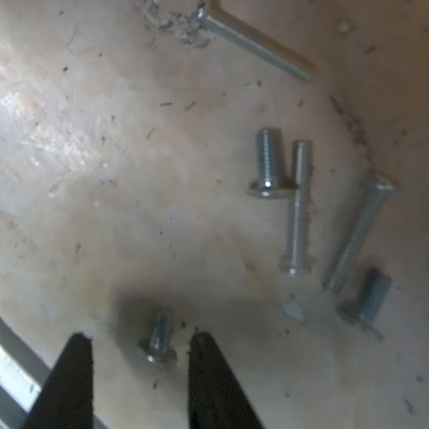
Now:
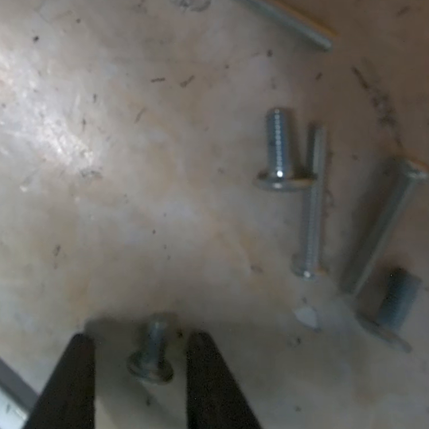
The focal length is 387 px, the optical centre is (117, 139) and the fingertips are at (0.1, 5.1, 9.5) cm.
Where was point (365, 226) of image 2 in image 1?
[344, 232]
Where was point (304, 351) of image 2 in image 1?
[292, 341]
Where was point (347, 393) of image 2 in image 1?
[331, 381]
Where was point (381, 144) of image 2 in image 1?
[354, 160]
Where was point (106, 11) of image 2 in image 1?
[124, 47]
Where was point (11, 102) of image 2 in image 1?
[42, 121]
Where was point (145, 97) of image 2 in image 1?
[155, 118]
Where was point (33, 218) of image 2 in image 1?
[58, 219]
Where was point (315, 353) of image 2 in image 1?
[302, 343]
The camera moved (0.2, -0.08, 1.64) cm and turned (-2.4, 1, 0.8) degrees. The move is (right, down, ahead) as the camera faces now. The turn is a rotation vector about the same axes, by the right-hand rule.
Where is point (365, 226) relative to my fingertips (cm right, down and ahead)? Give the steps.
In image 1: (344, 232)
Lens distortion: small
Without the rotation = (344, 232) rotated by (2.4, -1, -0.8) degrees = (334, 211)
Shift in x = 334 - 365 = -31 px
Pixels from centre = 334 - 117 = 217 px
Depth = (focal length * move right - pixels from centre * move ahead) / shift = (387 * 0.2 - 217 * 1.64) / (-31) = (77.4 - 355.88) / (-31) = -278.48 / (-31) = 9.0 cm
Right of the camera = (x - centre x) * depth / focal length = (365 - 117) * 9.0 / 387 = 5.8 cm
Down from the camera = (y - centre y) * depth / focal length = (226 - 139) * 9.0 / 387 = 2.0 cm
Offset = (right, down, depth) - fingertips = (5.8, 2.0, 9.0) - (0.1, 5.1, 9.5) = (5.7, -3.1, -0.5) cm
Would closing now pinch that exact spot? no
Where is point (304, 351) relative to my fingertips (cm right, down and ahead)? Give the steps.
In image 1: (292, 341)
Lens distortion: small
Without the rotation = (292, 341) rotated by (2.4, -1, -0.8) degrees = (283, 317)
Shift in y = 317 - 351 = -34 px
Pixels from centre = 317 - 139 = 178 px
Depth = (focal length * move down - pixels from centre * move ahead) / shift = (387 * (-0.08) - 178 * 1.64) / (-34) = (-30.96 - 291.92) / (-34) = -322.88 / (-34) = 9.5 cm
Right of the camera ≈ 4.6 cm
Down from the camera ≈ 4.9 cm
Offset = (right, down, depth) - fingertips = (4.6, 4.9, 9.5) - (0.1, 5.1, 9.5) = (4.5, -0.2, 0.0) cm
Would closing now pinch that exact spot? maybe
